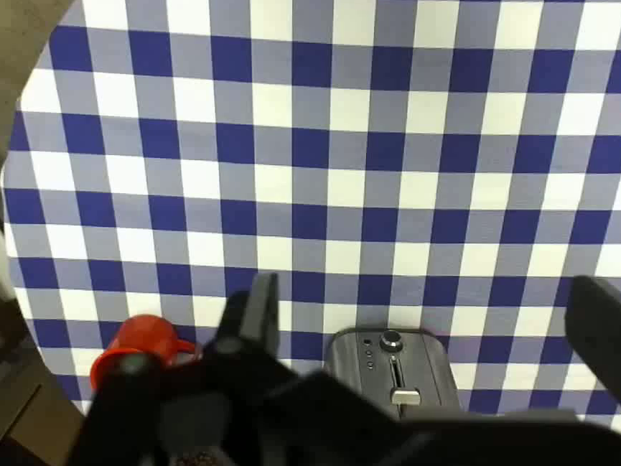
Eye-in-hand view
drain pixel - not in the image
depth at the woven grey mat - not in this picture
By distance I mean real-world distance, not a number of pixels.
d(the spot at (538,86), the spot at (135,187)) - 44.6 cm
the lever depth value - 52.6 cm
